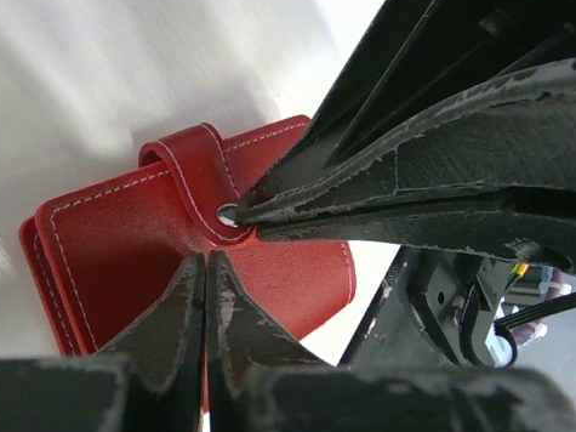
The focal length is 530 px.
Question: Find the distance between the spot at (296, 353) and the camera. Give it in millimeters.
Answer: 79 mm.

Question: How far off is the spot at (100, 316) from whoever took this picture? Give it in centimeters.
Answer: 13.2 cm.

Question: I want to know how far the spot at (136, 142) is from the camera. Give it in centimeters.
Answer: 15.5 cm.

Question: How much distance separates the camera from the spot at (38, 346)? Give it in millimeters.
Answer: 132 mm.

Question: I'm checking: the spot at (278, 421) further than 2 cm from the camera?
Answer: Yes.

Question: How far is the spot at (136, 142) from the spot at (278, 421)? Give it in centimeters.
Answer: 13.6 cm.

